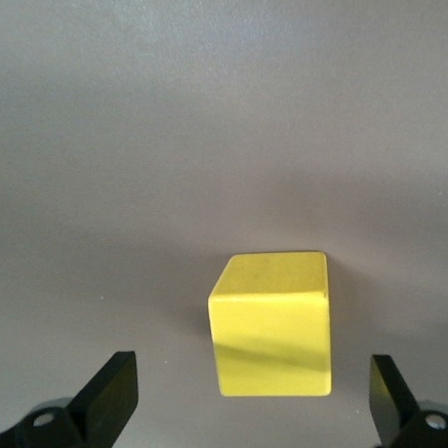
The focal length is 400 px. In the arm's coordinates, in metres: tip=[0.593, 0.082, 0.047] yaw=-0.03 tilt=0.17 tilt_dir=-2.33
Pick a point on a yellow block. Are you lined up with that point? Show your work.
Yellow block: at (268, 302)
Where the gripper would land: (257, 361)
Error right in the picture ≈ 0.005 m
Error up in the picture ≈ 0.026 m
Picture right, in the arm's axes = (cos(yaw), sin(yaw)) = (cos(-0.03), sin(-0.03)) = (1.000, -0.030)
Picture up, in the arm's axes = (-sin(yaw), cos(yaw)) = (0.030, 1.000)
Move = error right × picture right + error up × picture up = 0.005 × (1.000, -0.030) + 0.026 × (0.030, 1.000) = (0.006, 0.026) m
Target = tip + move = (0.593, 0.082) + (0.006, 0.026) = (0.599, 0.108) m
Length of the move = √(0.006² + 0.026²) = 0.027 m
Lined up (within 0.02 m)? 0.027 ≥ 0.02, so no
